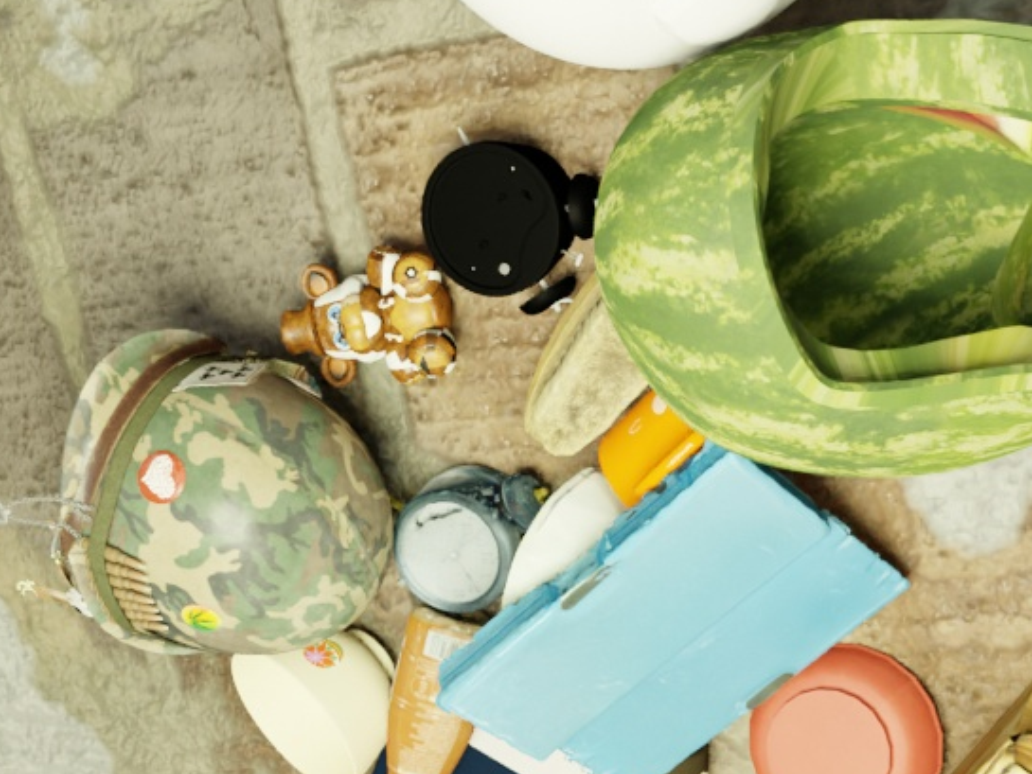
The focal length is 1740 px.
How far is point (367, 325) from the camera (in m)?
1.034
